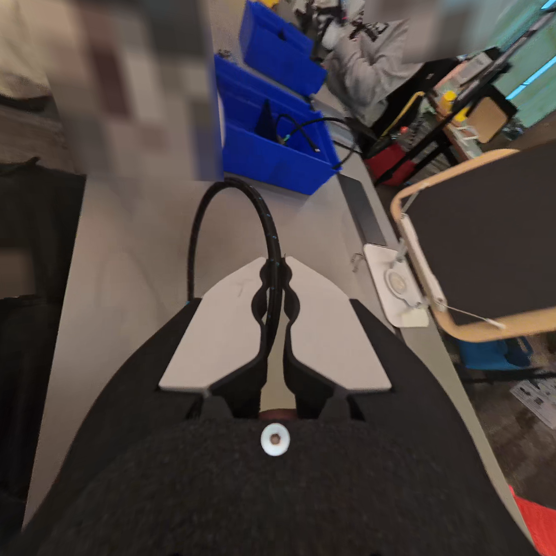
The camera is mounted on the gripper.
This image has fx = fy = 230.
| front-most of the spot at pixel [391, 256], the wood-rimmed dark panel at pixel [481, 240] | The wood-rimmed dark panel at pixel [481, 240] |
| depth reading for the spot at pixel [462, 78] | 260 cm |
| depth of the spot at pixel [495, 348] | 164 cm |
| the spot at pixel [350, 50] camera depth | 107 cm |
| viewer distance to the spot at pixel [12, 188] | 34 cm |
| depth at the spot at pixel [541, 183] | 41 cm |
